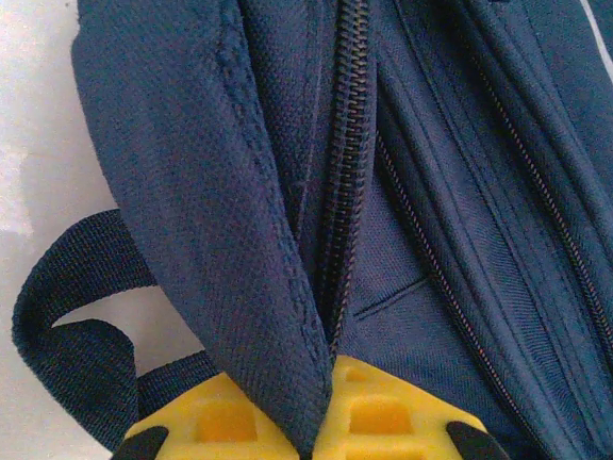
How much more distant from the viewpoint is point x=514, y=236 than the dark navy fabric student bag at x=203, y=181 in centimeters?
Answer: about 7.5 cm
Can you tell how far the zipper at x=343, y=160 is from the camera in centimeters?
Answer: about 7.9 cm
Which has the lower depth value, point x=497, y=412 or point x=120, y=409?
Answer: point x=120, y=409
Which is further into the scene, point x=250, y=98 or point x=58, y=37?
Answer: point x=58, y=37
Estimate how far the zipper at x=343, y=160 lies from the dark navy fabric student bag at x=203, y=181 in the physical scene. [centimeters]
Answer: about 2.8 cm
What depth does the camera see point x=144, y=88 at in centimeters?
Answer: about 6.4 cm
From where this photo was taken, how far away is point x=201, y=436 in centimeters?
Answer: about 6.3 cm
So how far is point x=514, y=236 from point x=58, y=37 in centimeters?
Answer: about 15.7 cm
